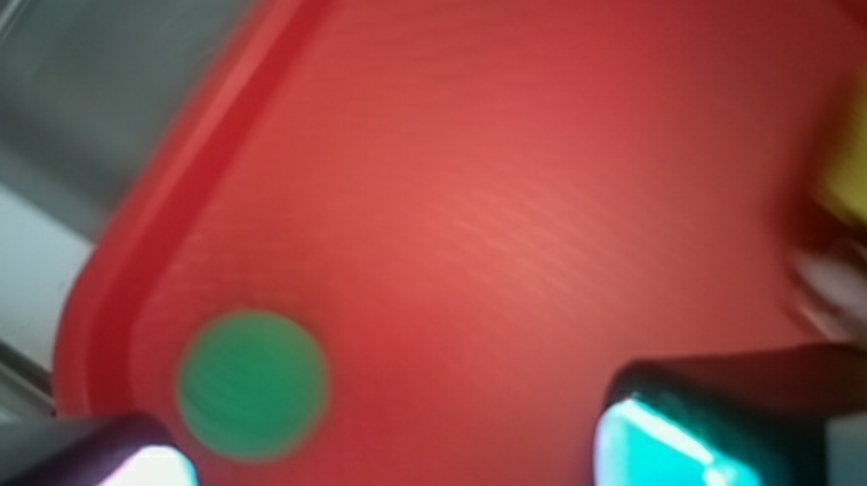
> Can the hand, opened 2.1 centimetres, get around the green ball? Reply YES or NO.
NO.
> Guess how far the green ball is from the lens. [centimeters] Leave out the unit.
17.8
